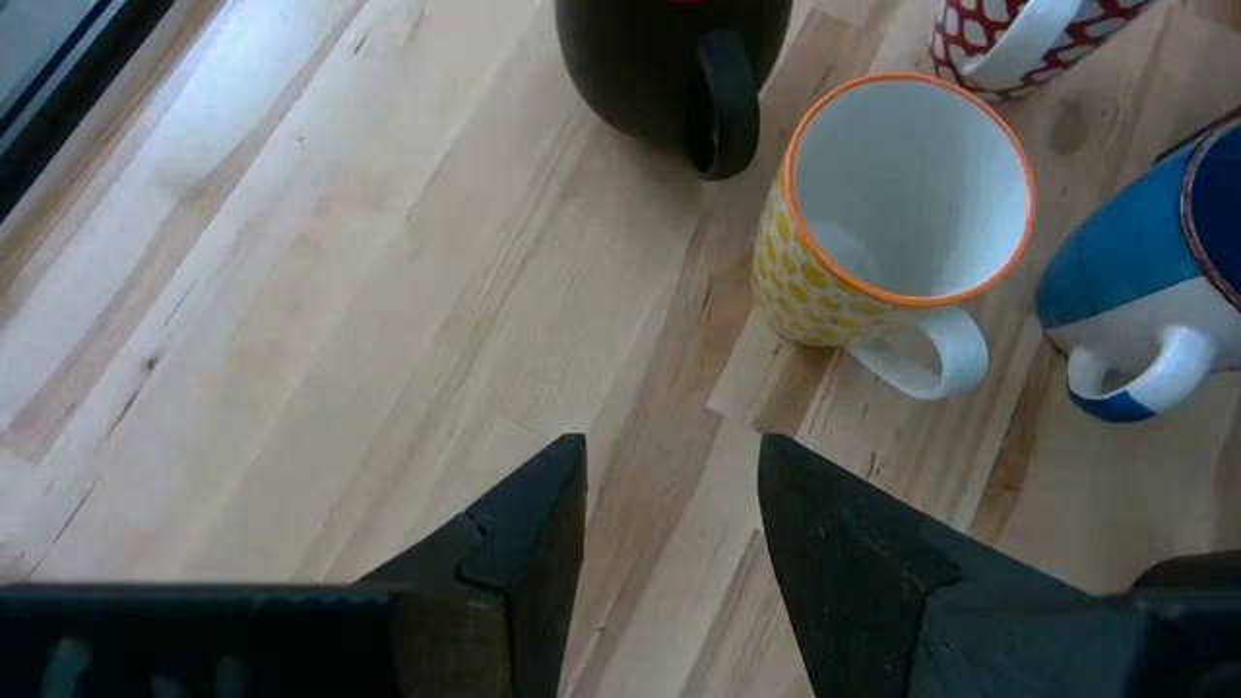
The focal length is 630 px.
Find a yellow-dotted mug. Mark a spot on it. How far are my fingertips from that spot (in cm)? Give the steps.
Where the fingertips would meet: at (683, 464), depth: about 11.0 cm
Yellow-dotted mug: at (898, 214), depth: about 27.4 cm
Ahead = object depth - fingertip depth = 27.4 - 11.0 = 16.4 cm
Right of the fingertips: about 11.0 cm
Down from the fingertips: about -8.1 cm
Total distance = sqrt(ahead^2 + right^2 + down^2) = sqrt(16.4^2 + 11.0^2 + (-8.1)^2) = 21.3 cm
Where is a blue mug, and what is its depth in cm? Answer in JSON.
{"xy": [1139, 299], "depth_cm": 23.4}
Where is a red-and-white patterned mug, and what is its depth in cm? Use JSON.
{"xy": [1005, 41], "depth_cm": 23.9}
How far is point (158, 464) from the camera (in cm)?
29.2
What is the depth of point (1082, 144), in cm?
32.9
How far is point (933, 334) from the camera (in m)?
0.211
